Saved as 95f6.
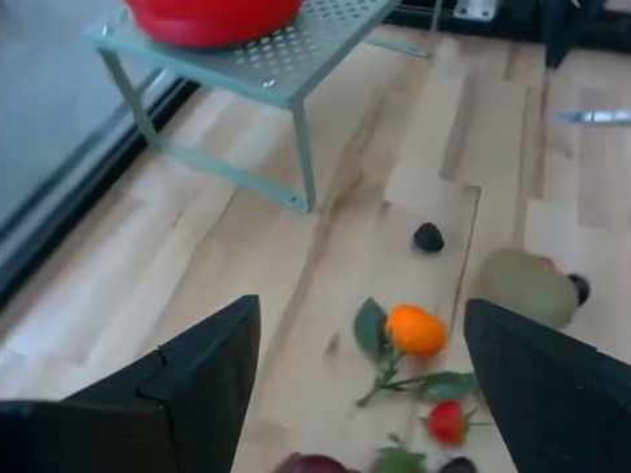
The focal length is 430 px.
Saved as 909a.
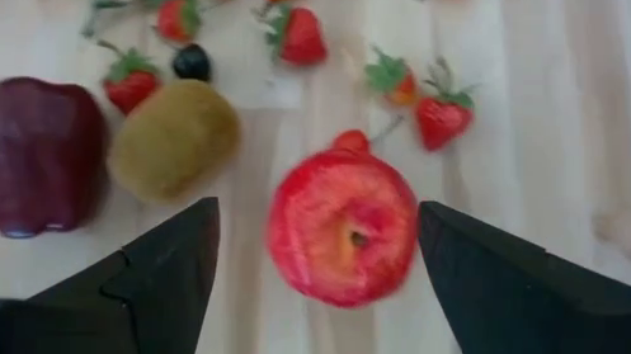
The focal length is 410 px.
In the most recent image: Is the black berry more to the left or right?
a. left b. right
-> a
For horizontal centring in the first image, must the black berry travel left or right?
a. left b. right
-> a
